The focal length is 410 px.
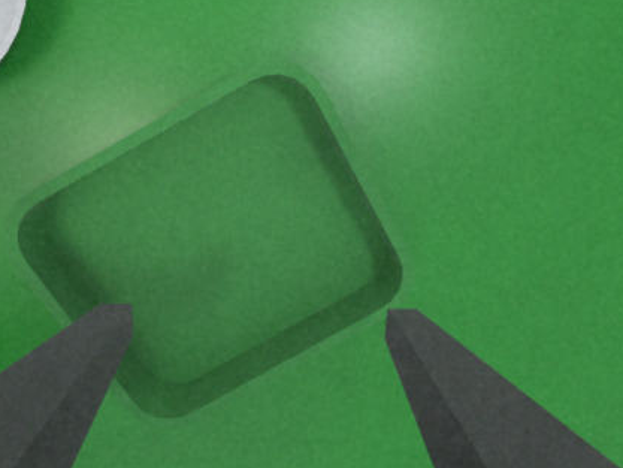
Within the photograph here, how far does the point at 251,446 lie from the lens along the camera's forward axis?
0.905 feet

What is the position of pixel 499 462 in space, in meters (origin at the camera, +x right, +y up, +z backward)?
(0.025, -0.030, -0.064)

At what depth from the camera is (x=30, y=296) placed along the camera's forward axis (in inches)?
8.73

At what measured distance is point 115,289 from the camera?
0.735 ft

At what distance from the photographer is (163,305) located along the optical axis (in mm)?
231

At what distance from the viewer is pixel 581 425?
307 millimetres

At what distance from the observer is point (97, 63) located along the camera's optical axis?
185 millimetres

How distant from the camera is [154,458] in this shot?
269 mm

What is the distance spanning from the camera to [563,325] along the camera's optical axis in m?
0.28

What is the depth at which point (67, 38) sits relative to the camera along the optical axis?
0.586 ft
